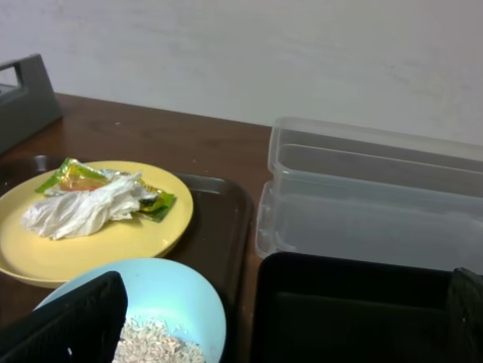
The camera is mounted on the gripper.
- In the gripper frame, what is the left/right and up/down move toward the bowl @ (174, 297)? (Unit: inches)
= 3.2 left, 4.5 down
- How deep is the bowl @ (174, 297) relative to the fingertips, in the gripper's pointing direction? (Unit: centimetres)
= 11.6
